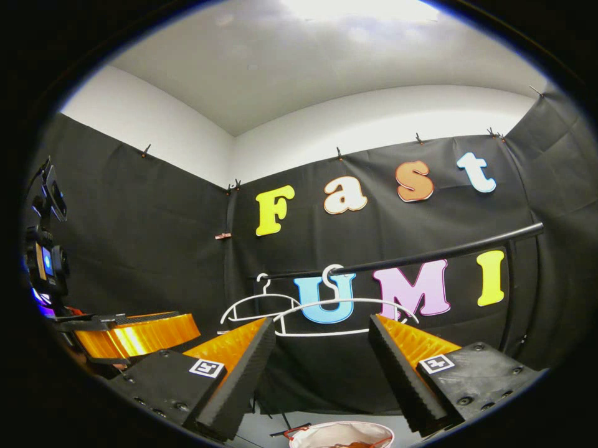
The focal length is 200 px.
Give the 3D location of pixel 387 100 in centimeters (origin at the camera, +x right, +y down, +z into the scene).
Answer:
(88.5, -147.8, 153.2)

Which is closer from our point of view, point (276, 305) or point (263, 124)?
point (276, 305)

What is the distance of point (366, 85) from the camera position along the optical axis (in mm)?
1603

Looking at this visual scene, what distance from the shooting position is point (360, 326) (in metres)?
0.770

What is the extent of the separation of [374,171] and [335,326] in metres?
0.938

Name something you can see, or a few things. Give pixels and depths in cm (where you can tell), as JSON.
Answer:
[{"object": "hamper", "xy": [317, 434]}, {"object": "rail", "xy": [448, 252], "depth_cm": 28.0}]

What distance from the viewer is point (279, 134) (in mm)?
1946

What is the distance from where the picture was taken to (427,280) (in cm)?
70.5

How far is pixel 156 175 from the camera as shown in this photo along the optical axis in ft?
2.881

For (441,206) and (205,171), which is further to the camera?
(205,171)

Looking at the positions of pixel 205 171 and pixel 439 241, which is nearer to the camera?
pixel 439 241

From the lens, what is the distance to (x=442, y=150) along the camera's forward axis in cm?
84.9

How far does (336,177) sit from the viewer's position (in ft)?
3.552

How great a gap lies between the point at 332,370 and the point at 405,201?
104.7cm

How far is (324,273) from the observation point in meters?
0.438

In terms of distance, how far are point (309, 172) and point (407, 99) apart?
154.0cm

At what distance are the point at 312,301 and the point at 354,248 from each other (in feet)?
1.191

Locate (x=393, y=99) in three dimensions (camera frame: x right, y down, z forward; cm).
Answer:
(95.2, -150.1, 150.5)
